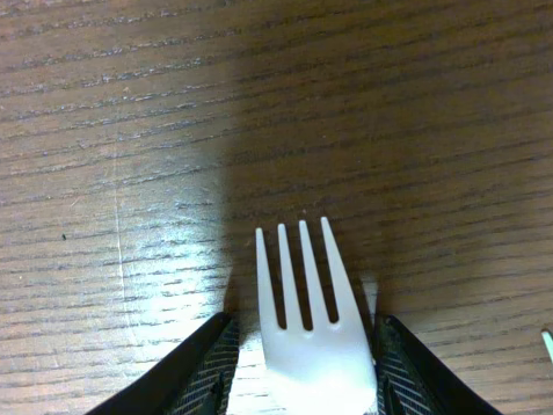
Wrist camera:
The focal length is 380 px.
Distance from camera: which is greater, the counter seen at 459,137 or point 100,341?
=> point 100,341
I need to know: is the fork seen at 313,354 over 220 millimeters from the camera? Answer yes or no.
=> no
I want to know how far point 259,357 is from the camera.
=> 101 millimeters
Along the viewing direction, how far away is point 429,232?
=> 85 millimeters
